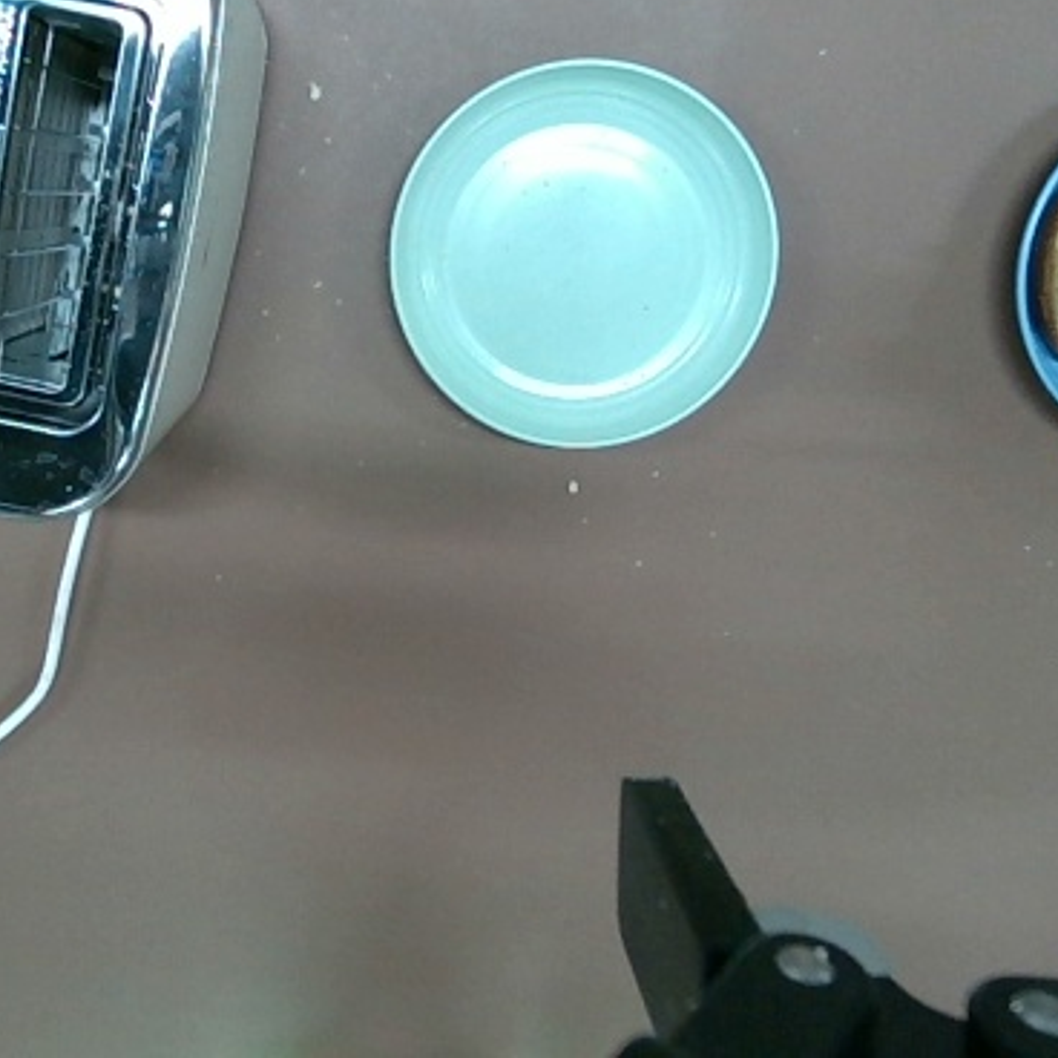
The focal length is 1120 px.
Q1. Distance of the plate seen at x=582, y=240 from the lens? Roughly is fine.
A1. 59 cm

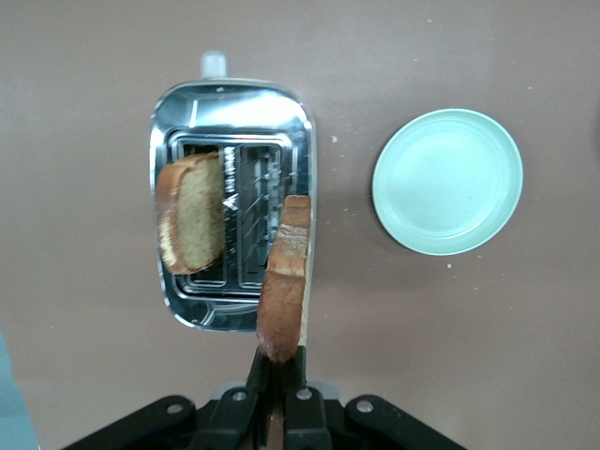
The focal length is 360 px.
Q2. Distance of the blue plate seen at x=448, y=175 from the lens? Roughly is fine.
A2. 50 cm

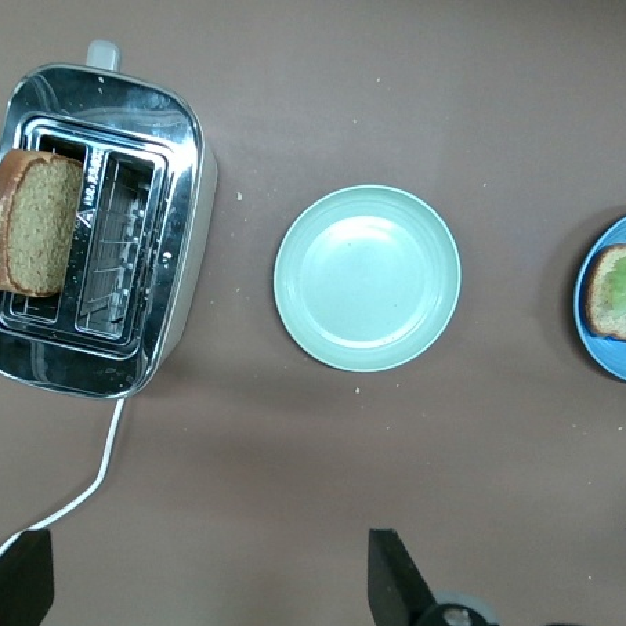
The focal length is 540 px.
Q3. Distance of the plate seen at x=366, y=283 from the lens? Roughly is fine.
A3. 59 cm

